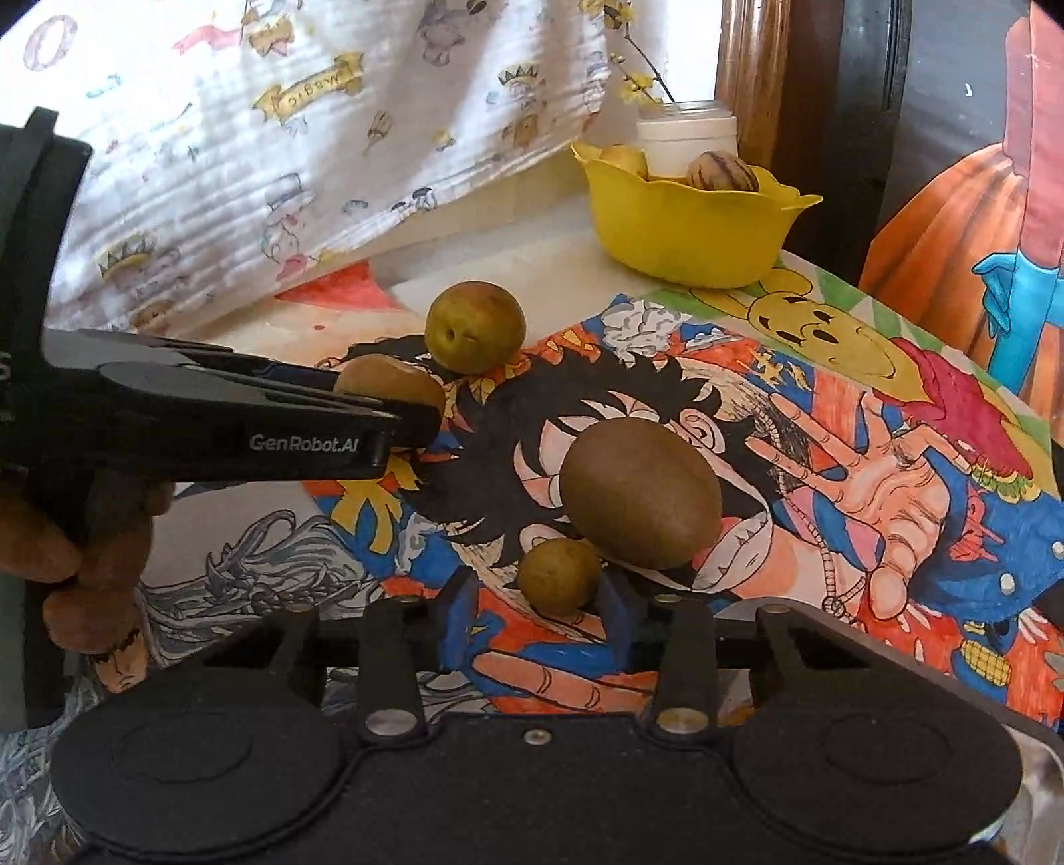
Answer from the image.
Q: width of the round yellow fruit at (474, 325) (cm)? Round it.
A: ~5 centimetres
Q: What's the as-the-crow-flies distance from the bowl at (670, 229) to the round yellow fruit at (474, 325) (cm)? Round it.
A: ~19 centimetres
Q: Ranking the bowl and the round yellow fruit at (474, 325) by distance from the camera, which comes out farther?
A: the bowl
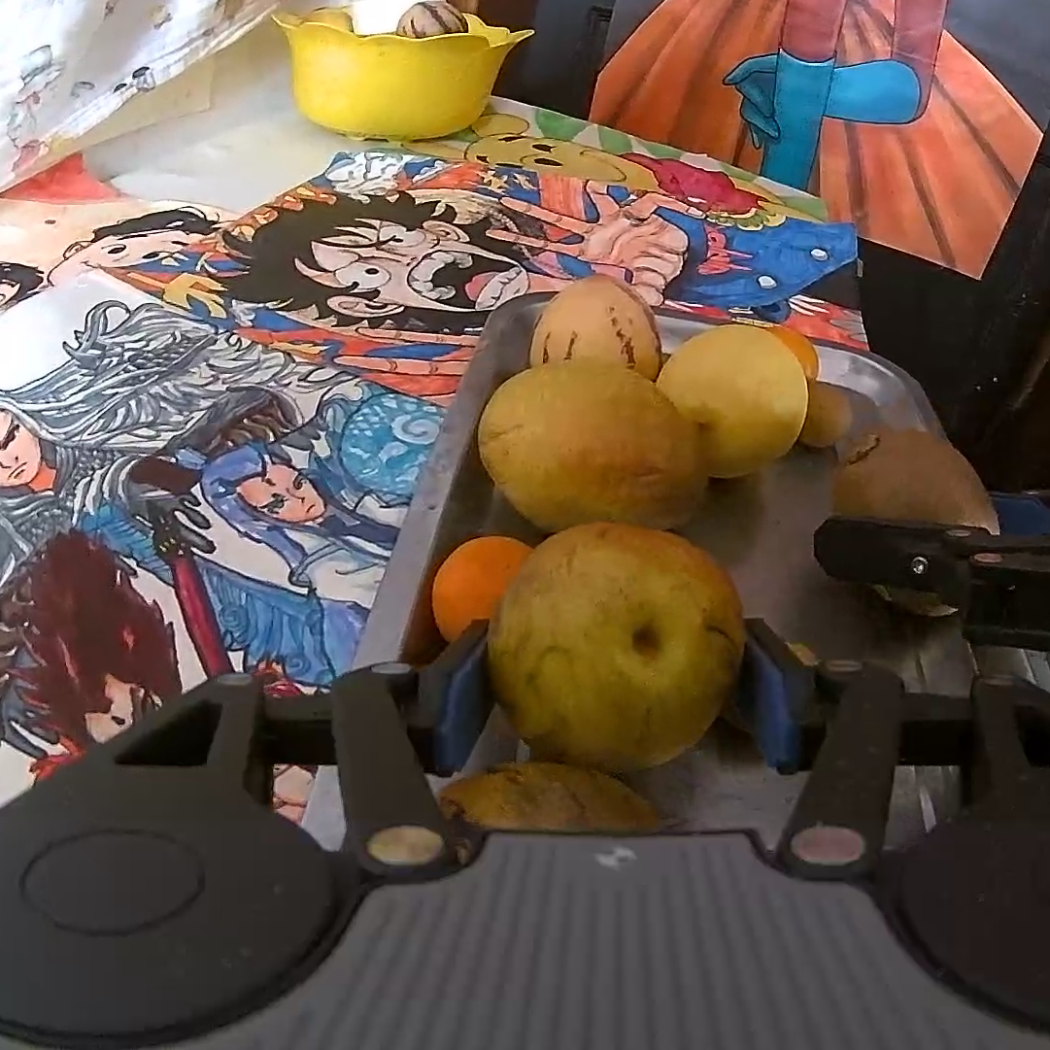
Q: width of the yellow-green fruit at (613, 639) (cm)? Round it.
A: ~4 centimetres
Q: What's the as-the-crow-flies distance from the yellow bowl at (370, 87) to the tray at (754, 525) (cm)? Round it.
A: ~44 centimetres
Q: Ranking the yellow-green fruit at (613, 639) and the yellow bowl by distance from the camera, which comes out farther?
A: the yellow bowl
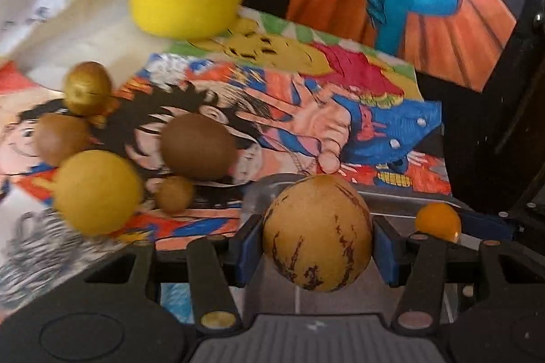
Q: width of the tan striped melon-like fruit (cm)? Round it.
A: ~5 centimetres
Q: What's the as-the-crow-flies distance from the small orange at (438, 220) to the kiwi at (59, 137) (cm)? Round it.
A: ~28 centimetres
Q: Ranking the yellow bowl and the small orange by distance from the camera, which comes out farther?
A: the yellow bowl
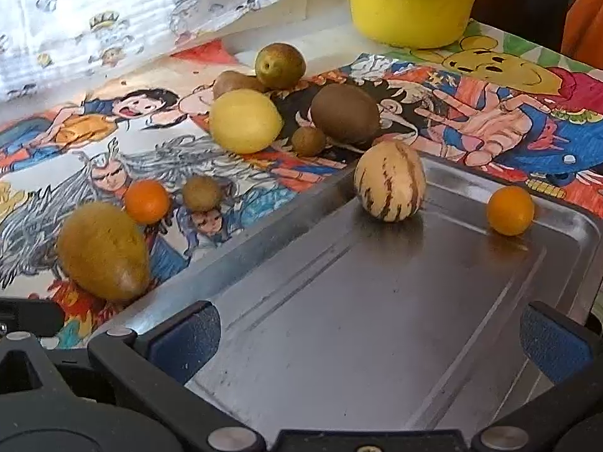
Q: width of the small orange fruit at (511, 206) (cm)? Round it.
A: ~3 centimetres
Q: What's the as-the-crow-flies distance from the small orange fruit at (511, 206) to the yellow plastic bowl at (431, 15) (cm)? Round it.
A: ~37 centimetres
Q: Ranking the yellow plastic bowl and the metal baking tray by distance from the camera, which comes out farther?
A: the yellow plastic bowl
